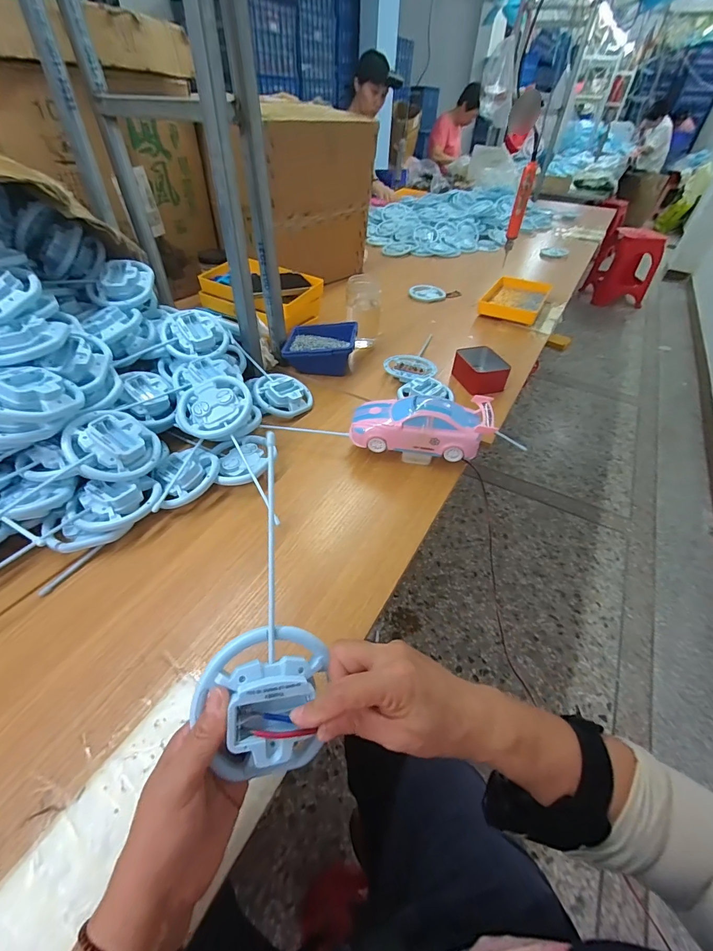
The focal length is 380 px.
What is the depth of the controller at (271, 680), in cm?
28.4
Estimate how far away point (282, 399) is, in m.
0.674
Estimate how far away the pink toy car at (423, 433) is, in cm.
57.5
